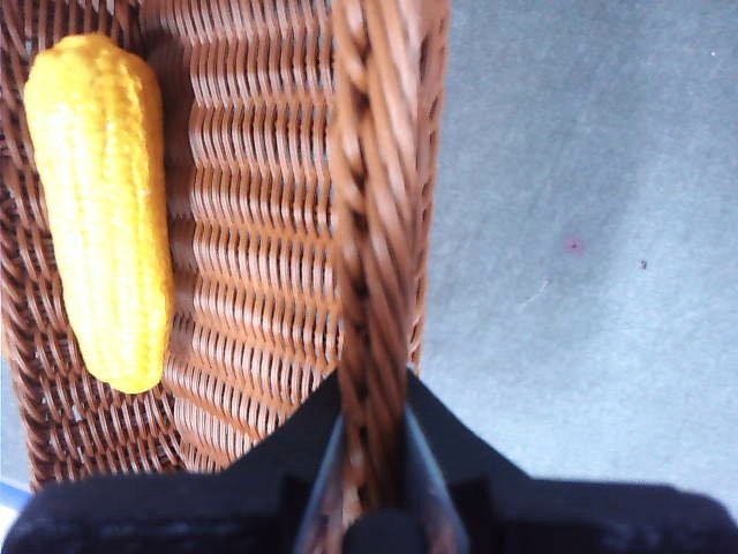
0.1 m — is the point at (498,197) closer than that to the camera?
no
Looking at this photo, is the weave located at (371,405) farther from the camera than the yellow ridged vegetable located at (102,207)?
no
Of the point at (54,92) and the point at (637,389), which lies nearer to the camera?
the point at (54,92)
